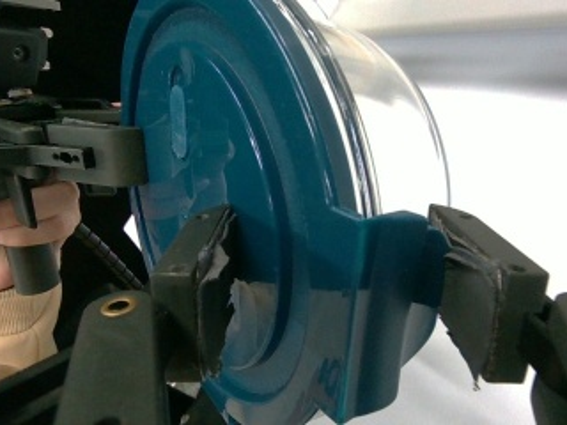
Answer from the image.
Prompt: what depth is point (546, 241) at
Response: 0.184 metres

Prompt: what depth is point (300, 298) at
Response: 0.082 metres

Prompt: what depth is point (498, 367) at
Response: 0.066 metres

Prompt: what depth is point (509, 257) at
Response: 0.068 metres

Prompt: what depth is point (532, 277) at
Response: 0.063 metres

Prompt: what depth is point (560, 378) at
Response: 0.059 metres

